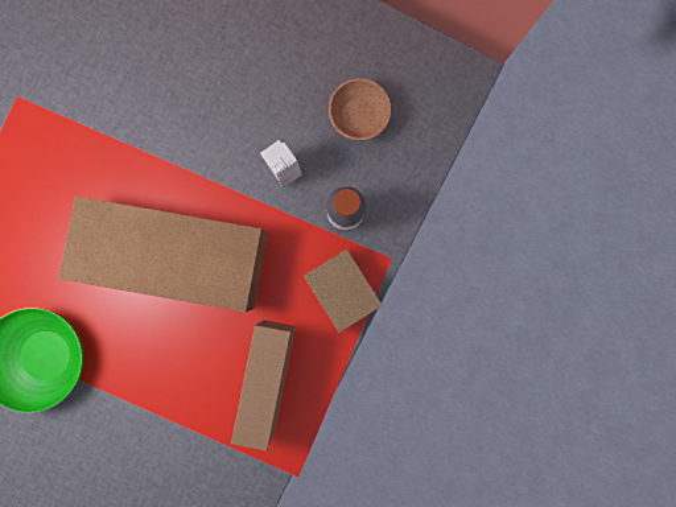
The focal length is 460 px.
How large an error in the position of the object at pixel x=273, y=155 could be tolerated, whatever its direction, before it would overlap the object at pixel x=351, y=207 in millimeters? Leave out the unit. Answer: 56
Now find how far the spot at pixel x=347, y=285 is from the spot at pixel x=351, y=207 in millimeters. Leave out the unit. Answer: 111
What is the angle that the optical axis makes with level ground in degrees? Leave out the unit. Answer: 87
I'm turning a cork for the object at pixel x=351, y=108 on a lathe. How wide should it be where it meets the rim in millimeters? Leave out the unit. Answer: 77
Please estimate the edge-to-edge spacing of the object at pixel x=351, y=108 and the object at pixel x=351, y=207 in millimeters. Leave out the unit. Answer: 70
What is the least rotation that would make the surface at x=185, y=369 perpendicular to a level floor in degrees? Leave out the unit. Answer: 90
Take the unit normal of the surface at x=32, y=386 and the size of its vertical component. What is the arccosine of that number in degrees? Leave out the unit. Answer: 24
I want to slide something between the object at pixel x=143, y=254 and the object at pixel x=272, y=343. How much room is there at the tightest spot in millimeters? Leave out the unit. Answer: 19
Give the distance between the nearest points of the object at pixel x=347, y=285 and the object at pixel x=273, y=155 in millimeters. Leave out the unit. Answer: 118
